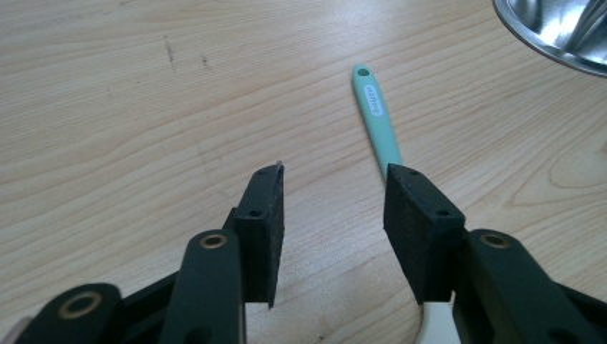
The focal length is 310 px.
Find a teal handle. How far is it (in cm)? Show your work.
Position in the image: (367, 91)
Opposite edges: (365, 124), (388, 116)
Size in pixels = √((388 - 365)² + (124 - 116)²) = 24 px
True size ≈ 1.4 cm
Depth = focal length · true size / size in pixels = 310 · 1.4 / 24 = 18.1 cm
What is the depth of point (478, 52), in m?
0.213
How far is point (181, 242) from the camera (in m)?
0.148
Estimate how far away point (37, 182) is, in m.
0.164
